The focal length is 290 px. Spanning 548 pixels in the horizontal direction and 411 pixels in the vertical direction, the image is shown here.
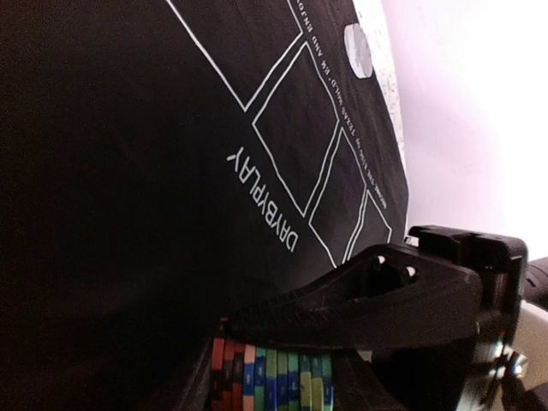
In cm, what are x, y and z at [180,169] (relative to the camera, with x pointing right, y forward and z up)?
(-3.1, 9.7, 1.1)

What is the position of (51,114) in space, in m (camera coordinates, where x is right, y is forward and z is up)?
(-0.057, 0.058, 0.023)

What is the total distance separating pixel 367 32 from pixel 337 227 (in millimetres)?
289

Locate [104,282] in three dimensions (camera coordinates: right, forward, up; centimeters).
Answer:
(-4.8, 7.2, -2.3)

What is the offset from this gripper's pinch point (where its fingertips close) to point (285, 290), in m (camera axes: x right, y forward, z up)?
(0.007, 0.061, 0.003)

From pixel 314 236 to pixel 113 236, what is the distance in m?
0.131

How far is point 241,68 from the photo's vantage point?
0.402 feet

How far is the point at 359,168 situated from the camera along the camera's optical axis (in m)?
0.256

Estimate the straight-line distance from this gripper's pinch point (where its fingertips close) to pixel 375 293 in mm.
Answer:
53

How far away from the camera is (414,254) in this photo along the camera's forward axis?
103 mm

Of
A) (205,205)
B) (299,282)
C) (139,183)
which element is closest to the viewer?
(139,183)

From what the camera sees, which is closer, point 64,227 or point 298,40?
point 64,227

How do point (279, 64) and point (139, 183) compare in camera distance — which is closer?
point (139, 183)

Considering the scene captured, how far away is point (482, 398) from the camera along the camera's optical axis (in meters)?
0.071

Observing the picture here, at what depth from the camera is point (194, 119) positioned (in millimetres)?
101

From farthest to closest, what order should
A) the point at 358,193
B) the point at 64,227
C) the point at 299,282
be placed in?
the point at 358,193, the point at 299,282, the point at 64,227

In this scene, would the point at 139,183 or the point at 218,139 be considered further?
the point at 218,139

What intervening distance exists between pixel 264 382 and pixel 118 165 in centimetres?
7.6

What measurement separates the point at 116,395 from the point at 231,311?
6.0cm

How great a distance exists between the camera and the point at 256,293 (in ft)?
0.436

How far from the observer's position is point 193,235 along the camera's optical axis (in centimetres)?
10.1

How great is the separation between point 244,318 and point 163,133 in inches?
2.59

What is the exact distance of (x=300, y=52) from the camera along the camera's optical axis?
17.0cm

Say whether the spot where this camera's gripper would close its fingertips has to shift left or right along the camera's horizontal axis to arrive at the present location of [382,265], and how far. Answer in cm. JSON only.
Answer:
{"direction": "right", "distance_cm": 4.7}

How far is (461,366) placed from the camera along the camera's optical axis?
0.227 ft

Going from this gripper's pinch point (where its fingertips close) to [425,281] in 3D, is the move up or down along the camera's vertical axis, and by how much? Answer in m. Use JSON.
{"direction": "up", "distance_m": 0.027}

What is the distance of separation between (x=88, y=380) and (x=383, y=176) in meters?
0.324
